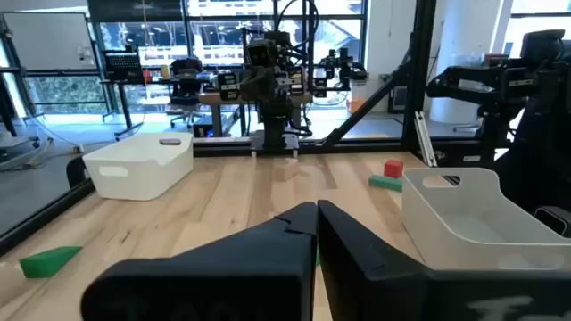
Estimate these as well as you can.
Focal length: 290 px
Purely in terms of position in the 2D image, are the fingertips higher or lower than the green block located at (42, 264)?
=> Higher
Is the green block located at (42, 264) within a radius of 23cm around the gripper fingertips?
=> No
